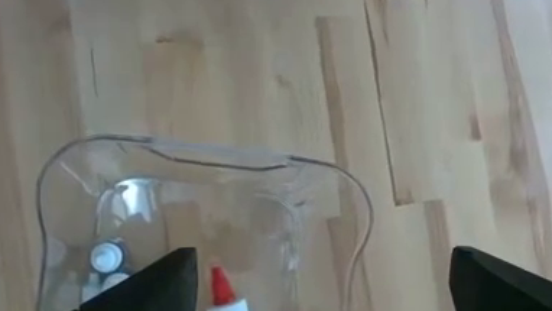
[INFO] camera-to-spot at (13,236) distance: 30.9cm
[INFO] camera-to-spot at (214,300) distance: 30.7cm
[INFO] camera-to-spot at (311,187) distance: 35.5cm
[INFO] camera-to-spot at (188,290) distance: 9.5cm
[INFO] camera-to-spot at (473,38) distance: 40.2cm
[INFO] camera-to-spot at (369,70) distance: 37.8cm
